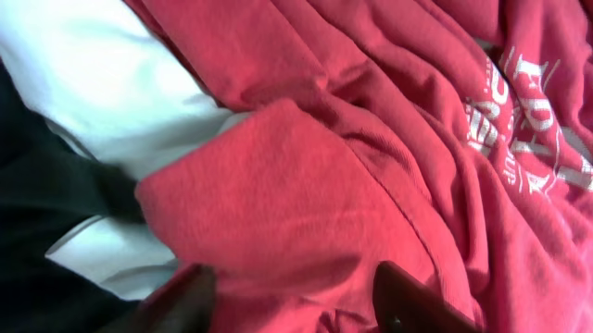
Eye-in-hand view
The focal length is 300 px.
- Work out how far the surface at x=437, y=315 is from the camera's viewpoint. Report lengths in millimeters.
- The depth is 60mm.
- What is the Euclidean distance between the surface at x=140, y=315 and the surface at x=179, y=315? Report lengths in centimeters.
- ~1.0cm
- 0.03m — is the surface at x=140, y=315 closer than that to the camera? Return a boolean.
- false
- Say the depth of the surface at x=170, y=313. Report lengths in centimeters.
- That's 6.3cm.
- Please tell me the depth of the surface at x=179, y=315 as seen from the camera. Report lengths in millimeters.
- The camera is 67mm from the surface at x=179, y=315.
